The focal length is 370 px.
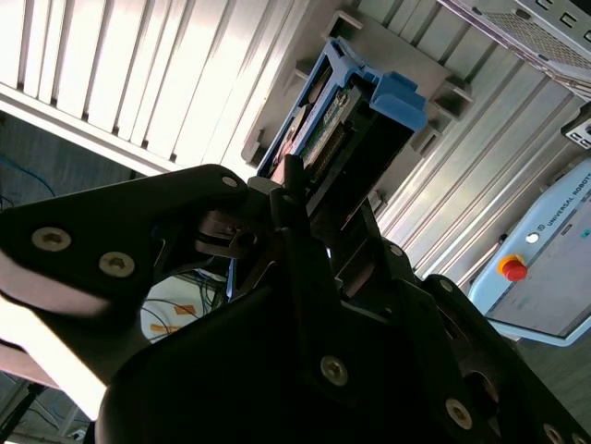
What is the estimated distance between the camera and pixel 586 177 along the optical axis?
44.5 cm

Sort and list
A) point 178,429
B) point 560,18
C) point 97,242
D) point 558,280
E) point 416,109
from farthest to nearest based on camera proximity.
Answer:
point 558,280 → point 560,18 → point 416,109 → point 97,242 → point 178,429

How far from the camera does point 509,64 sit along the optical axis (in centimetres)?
41.3

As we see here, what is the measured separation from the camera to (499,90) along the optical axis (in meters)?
0.428

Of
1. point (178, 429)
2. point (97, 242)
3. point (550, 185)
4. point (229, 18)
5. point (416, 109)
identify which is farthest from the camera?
point (550, 185)

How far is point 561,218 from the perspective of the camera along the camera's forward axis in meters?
0.475

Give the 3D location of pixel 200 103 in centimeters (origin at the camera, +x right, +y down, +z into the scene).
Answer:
(-11.6, -14.5, 45.2)

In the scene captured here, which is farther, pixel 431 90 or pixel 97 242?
pixel 431 90

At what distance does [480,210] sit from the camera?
514 millimetres

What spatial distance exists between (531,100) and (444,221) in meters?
0.185

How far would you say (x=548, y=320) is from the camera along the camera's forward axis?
0.589m

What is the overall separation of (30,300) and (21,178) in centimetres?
173.7

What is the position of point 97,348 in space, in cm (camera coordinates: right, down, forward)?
(-3.7, 2.4, 6.9)

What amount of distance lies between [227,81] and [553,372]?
2.445m

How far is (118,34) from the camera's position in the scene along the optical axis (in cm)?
41.4

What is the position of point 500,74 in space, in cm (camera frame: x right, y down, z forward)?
(23.9, -16.8, 41.9)

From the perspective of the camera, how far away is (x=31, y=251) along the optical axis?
0.221 ft

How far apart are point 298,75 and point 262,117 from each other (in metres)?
0.083

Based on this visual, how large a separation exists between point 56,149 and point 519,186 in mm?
1512

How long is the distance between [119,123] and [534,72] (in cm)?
50.9

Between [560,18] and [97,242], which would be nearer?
[97,242]

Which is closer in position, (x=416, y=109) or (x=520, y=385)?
(x=520, y=385)

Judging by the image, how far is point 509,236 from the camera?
19.34 inches
